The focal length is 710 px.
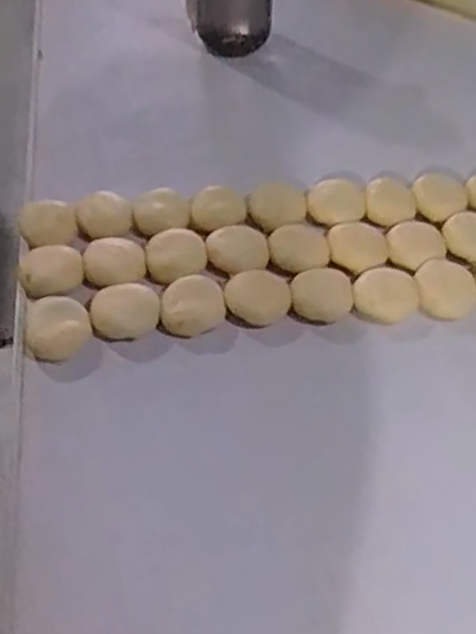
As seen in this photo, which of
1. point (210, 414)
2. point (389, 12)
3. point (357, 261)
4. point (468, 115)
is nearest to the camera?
point (210, 414)

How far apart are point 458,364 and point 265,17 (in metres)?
0.549

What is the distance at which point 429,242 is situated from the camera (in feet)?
2.497

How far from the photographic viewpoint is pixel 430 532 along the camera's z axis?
0.600 m

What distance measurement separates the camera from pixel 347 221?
77.9cm

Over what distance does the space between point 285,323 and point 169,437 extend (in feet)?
0.526

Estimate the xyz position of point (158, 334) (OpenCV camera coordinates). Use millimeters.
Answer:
(-77, 17, 696)

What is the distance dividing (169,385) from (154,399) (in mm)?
19

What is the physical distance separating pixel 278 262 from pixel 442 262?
17.2 centimetres

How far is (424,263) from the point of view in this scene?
2.431ft

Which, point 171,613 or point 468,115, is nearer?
point 171,613

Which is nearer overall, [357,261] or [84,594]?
[84,594]

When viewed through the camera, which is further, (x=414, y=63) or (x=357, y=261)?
(x=414, y=63)

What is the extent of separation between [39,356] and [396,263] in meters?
0.370

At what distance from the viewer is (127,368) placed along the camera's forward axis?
68.6 cm

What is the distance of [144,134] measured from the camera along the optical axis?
888mm

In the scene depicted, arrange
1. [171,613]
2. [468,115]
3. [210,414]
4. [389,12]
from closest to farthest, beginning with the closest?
[171,613] → [210,414] → [468,115] → [389,12]

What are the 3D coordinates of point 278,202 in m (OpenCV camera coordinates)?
(0.046, -0.128, 0.797)

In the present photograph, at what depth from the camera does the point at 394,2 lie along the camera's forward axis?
109.7 centimetres

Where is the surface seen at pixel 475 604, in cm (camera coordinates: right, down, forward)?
(18.8, 22.7, 56.0)

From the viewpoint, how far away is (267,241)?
74.6 cm

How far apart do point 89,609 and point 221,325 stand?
0.910 feet

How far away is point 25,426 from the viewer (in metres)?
0.658
